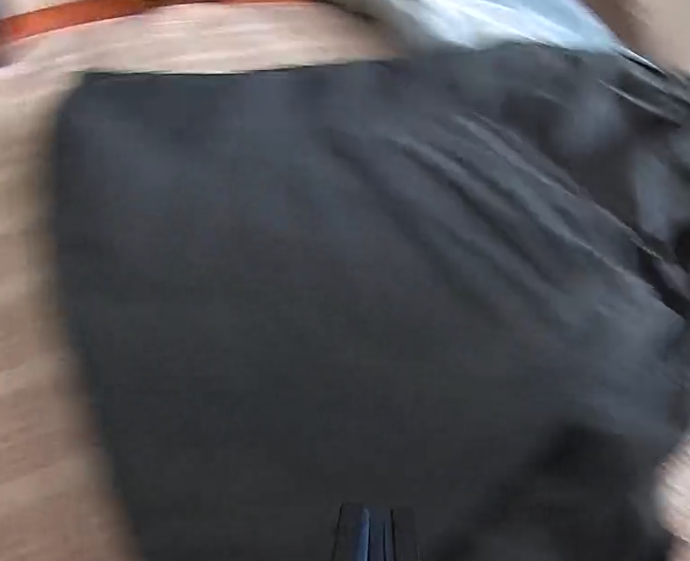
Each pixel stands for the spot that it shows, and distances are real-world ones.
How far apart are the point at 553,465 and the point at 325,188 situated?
14.5cm

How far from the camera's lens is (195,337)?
0.592ft

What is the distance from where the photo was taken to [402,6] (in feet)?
1.203

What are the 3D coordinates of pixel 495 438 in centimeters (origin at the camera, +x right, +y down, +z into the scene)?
(4.7, 4.8, 16.5)

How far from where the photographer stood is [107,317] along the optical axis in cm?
17.9

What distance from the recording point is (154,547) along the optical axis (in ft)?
0.436

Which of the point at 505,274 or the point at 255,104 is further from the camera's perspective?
the point at 255,104

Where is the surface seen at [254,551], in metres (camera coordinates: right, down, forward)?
(-0.025, 0.071, 0.135)

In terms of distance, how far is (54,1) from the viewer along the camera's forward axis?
14.19 inches

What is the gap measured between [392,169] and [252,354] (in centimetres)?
11.9

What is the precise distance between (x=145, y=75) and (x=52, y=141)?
68 millimetres

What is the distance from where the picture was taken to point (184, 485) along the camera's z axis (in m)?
0.146

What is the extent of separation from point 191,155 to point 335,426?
14.0 cm

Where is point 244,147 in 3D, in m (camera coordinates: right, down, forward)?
(-0.046, -0.061, 0.248)

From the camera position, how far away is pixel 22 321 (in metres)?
0.172

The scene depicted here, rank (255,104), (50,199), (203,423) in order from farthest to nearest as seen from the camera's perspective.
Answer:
(255,104)
(50,199)
(203,423)

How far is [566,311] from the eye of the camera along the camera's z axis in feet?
0.677

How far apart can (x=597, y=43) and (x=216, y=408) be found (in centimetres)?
40.1

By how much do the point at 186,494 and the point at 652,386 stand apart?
0.563ft

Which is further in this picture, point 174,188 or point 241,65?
point 241,65

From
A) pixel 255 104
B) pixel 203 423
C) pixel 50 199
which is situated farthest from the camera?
pixel 255 104

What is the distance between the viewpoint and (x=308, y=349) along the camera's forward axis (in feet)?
0.603

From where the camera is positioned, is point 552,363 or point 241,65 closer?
point 552,363
